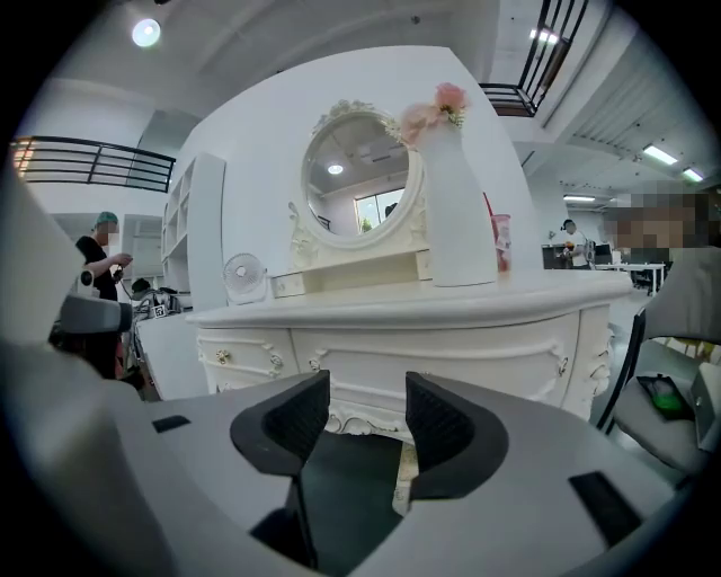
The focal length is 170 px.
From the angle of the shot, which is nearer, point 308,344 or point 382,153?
point 308,344

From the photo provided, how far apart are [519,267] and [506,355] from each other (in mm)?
479

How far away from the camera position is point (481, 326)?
0.446 feet

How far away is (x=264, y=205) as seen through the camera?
0.789m

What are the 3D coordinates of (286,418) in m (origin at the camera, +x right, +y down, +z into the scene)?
(-0.035, 0.060, 0.064)

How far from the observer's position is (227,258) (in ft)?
3.198

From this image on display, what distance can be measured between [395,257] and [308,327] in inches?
13.42

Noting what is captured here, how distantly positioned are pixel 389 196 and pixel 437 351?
0.592 meters

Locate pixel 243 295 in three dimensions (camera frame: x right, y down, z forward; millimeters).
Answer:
(-430, 22, 546)

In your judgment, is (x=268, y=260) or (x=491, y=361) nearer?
(x=491, y=361)

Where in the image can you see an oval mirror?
(358,175)

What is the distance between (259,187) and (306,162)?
0.355m

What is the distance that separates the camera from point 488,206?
36.1 centimetres

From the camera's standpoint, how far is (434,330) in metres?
0.159

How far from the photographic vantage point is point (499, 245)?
33.9 centimetres

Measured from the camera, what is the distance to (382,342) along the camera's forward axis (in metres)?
0.188

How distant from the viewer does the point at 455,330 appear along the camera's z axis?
5.90 inches

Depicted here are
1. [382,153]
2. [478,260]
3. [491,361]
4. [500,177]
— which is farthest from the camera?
[382,153]
